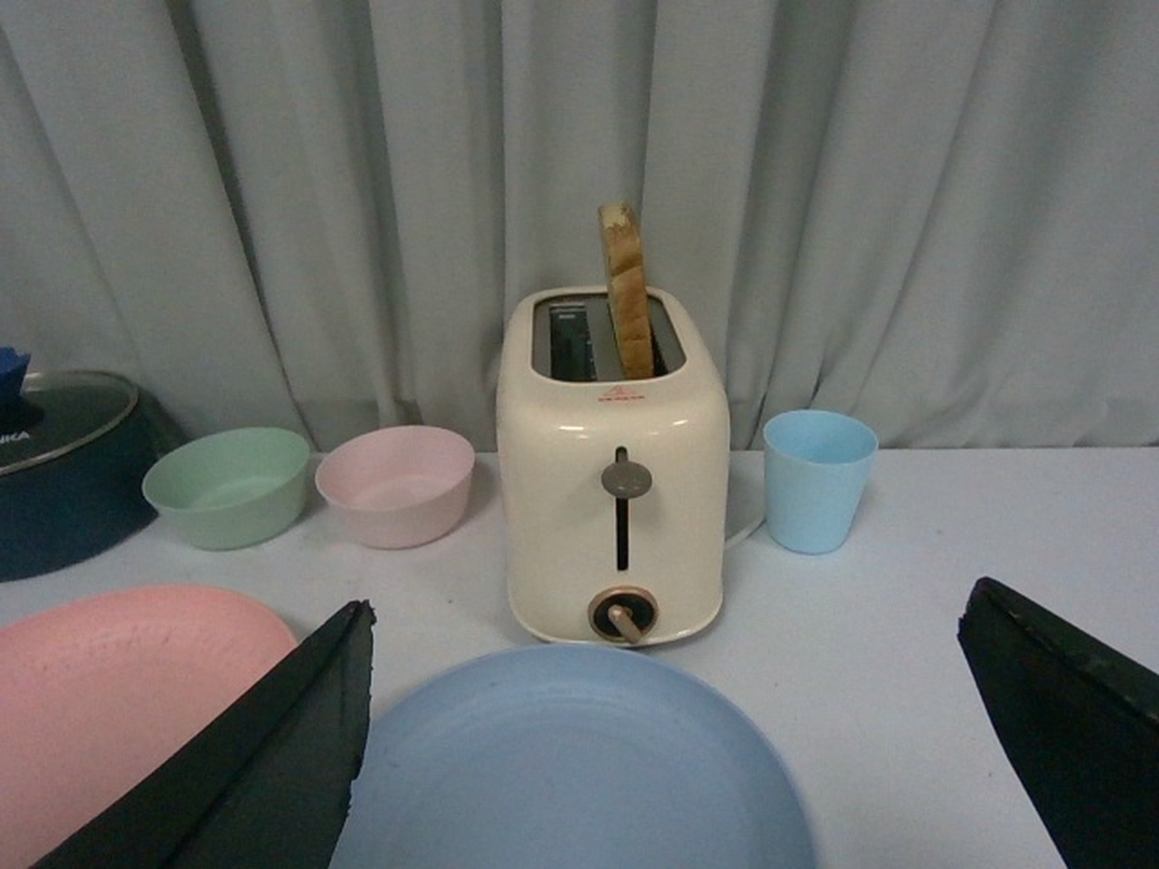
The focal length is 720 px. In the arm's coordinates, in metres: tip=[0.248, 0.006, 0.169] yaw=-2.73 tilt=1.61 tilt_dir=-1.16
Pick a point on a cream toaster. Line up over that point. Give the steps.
Cream toaster: at (613, 462)
Going straight down, the gripper lands: below the image
Offset right in the image: about 0.004 m
Offset up in the image: about 0.235 m
Image right, in the arm's axes = (cos(yaw), sin(yaw)) = (cos(-2.73), sin(-2.73)) = (-0.916, -0.400)
Image up, in the arm's axes = (-sin(yaw), cos(yaw)) = (0.400, -0.916)
Move = offset right * image right + offset up * image up = 0.004 * (-0.916, -0.400) + 0.235 * (0.400, -0.916) = (0.090, -0.217) m
Target = tip + move = (0.248, 0.006) + (0.090, -0.217) = (0.338, -0.211) m
Distance to move = sqrt(0.090^2 + (-0.217)^2) = 0.235 m
Lined up before the move (within 0.02 m)? 0.235 >= 0.02, so no
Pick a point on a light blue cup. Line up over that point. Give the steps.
Light blue cup: at (839, 444)
Going straight down, the gripper lands: below the image
Offset right in the image: about 0.170 m
Offset up in the image: about 0.375 m
Image right, in the arm's axes = (cos(yaw), sin(yaw)) = (cos(-2.73), sin(-2.73)) = (-0.916, -0.400)
Image up, in the arm's axes = (-sin(yaw), cos(yaw)) = (0.400, -0.916)
Move = offset right * image right + offset up * image up = 0.170 * (-0.916, -0.400) + 0.375 * (0.400, -0.916) = (-0.006, -0.412) m
Target = tip + move = (0.248, 0.006) + (-0.006, -0.412) = (0.242, -0.406) m
Distance to move = sqrt((-0.006)^2 + (-0.412)^2) = 0.412 m
Lined up before the move (within 0.02 m)? 0.412 >= 0.02, so no
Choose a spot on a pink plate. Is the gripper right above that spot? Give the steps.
Pink plate: at (114, 678)
Going straight down, the gripper lands: below the image
Offset right in the image: about -0.286 m
Offset up in the image: about 0.226 m
Image right, in the arm's axes = (cos(yaw), sin(yaw)) = (cos(-2.73), sin(-2.73)) = (-0.916, -0.400)
Image up, in the arm's axes = (-sin(yaw), cos(yaw)) = (0.400, -0.916)
Move = offset right * image right + offset up * image up = -0.286 * (-0.916, -0.400) + 0.226 * (0.400, -0.916) = (0.352, -0.093) m
Target = tip + move = (0.248, 0.006) + (0.352, -0.093) = (0.600, -0.087) m
Distance to move = sqrt(0.352^2 + (-0.093)^2) = 0.364 m
Lined up (within 0.02 m)? 0.364 >= 0.02, so no
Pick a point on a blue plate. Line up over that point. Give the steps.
Blue plate: at (540, 755)
Going straight down, the gripper lands: below the image
Offset right in the image: about -0.036 m
Offset up in the image: about 0.173 m
Image right, in the arm's axes = (cos(yaw), sin(yaw)) = (cos(-2.73), sin(-2.73)) = (-0.916, -0.400)
Image up, in the arm's axes = (-sin(yaw), cos(yaw)) = (0.400, -0.916)
Move = offset right * image right + offset up * image up = -0.036 * (-0.916, -0.400) + 0.173 * (0.400, -0.916) = (0.102, -0.144) m
Target = tip + move = (0.248, 0.006) + (0.102, -0.144) = (0.350, -0.138) m
Distance to move = sqrt(0.102^2 + (-0.144)^2) = 0.176 m
Lined up before the move (within 0.02 m)? 0.176 >= 0.02, so no
